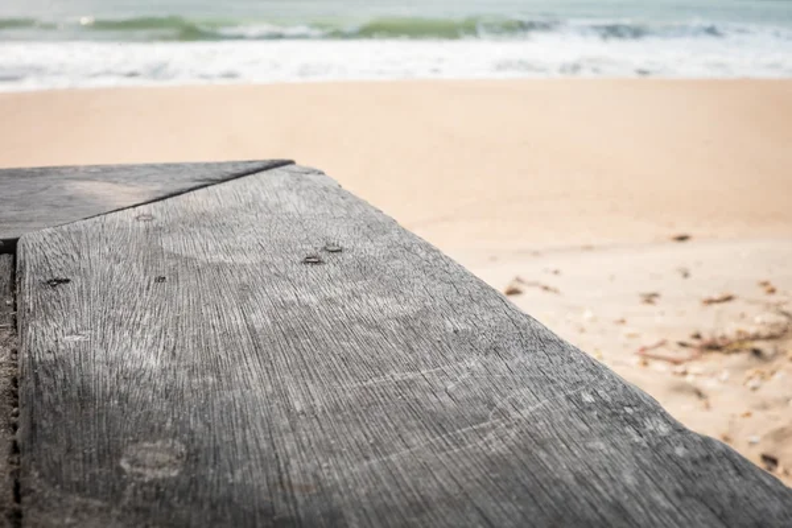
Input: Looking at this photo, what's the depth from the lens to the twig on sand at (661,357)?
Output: 9.1 feet
